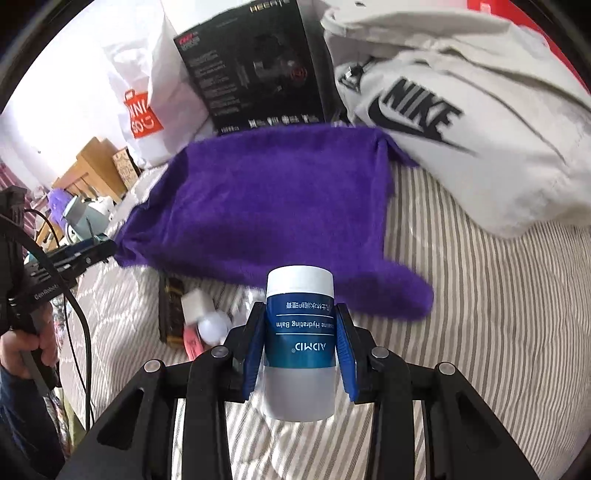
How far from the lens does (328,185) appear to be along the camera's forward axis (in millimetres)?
248

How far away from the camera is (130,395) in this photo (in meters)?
0.044

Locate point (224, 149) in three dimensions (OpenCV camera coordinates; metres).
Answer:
(-0.119, -0.159, 0.317)

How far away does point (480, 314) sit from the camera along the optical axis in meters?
0.144

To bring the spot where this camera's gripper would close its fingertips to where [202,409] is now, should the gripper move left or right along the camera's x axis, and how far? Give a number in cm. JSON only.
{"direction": "left", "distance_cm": 2.7}

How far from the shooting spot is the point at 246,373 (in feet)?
0.218

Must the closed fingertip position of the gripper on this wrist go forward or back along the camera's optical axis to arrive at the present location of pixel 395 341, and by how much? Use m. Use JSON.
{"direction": "forward", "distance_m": 0.027}

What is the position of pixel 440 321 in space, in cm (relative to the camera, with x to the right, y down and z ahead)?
(11.3, 5.7, 15.3)

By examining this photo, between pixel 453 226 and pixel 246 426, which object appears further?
pixel 453 226

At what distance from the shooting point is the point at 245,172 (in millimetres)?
296

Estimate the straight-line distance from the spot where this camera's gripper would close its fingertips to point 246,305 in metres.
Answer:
0.090

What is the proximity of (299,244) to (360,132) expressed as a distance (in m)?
0.159

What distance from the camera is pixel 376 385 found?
2.42 inches

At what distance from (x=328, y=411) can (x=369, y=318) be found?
0.329 feet

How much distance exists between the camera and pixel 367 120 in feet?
0.798

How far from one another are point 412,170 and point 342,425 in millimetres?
274

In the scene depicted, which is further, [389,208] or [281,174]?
[281,174]

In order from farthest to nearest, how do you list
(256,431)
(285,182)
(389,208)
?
(285,182) > (389,208) > (256,431)

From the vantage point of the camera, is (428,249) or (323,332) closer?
(323,332)

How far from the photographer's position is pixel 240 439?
0.137 metres

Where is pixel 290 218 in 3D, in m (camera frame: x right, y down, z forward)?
(-0.010, -0.034, 0.236)

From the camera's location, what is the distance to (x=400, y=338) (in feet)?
0.514

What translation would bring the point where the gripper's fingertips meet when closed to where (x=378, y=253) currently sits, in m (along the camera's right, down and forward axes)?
(0.056, -0.035, 0.029)

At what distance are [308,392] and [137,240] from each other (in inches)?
11.58

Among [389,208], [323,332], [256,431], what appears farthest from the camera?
[389,208]

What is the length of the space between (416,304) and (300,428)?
0.132 meters

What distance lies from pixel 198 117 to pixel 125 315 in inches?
14.12
